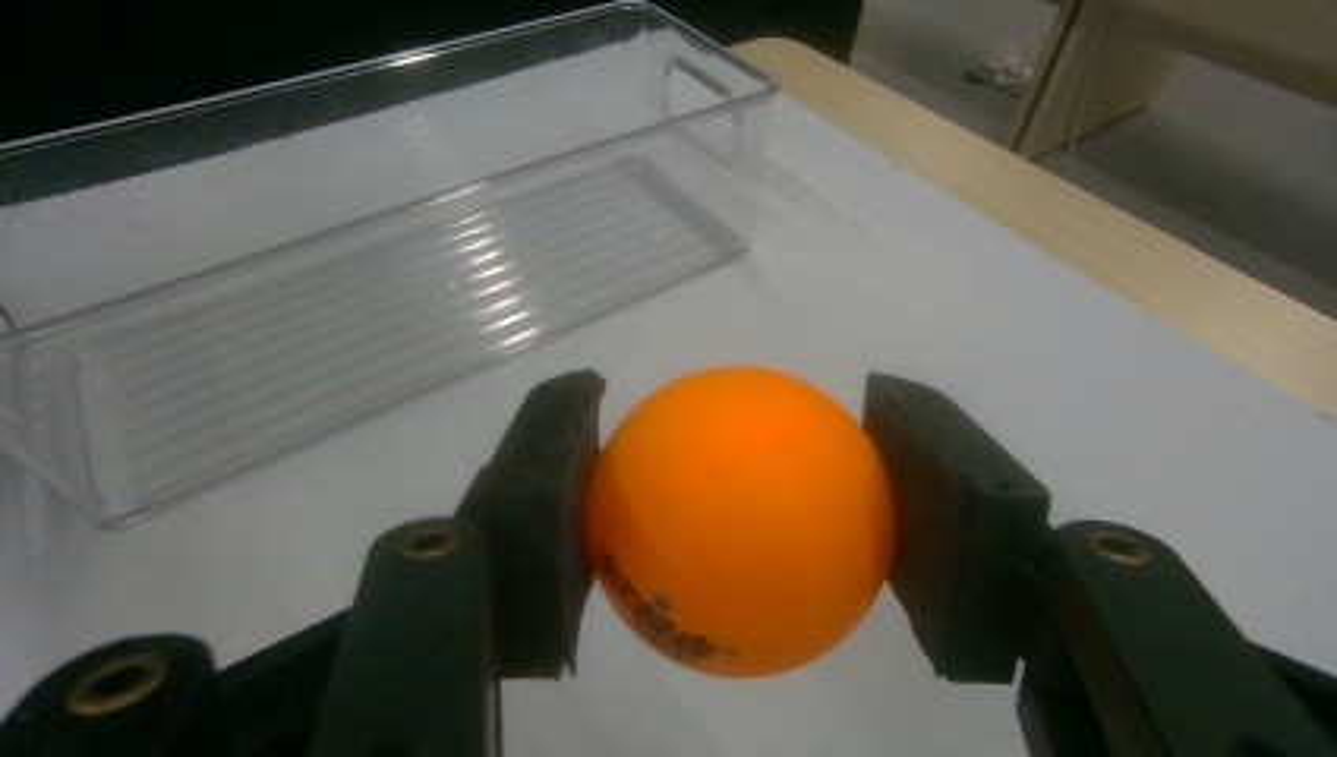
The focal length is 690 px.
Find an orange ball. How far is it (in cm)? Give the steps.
Pixel: (742, 512)
Endpoints: (613, 433), (869, 610)
Apparent span = √((869 - 613)² + (610 - 433)²) = 311 px
Real span ≈ 3.7 cm
Distance = focal length × real span / apparent span = 690 × 3.7 / 311 = 8.2 cm
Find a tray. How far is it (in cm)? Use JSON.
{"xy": [376, 74], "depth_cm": 25.6}
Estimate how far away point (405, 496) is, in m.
0.215
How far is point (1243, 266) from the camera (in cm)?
138.7
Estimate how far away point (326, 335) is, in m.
0.258
